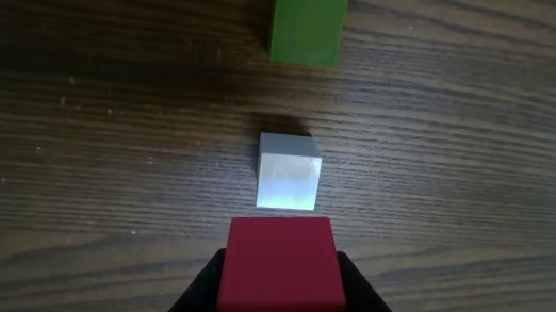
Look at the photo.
farthest of the red cube at (281, 269) and the white cube at (290, 173): The white cube
the red cube at (281, 269) / the green cube at (308, 25) distance: 0.086 m
the white cube at (290, 173) width: 0.027 m
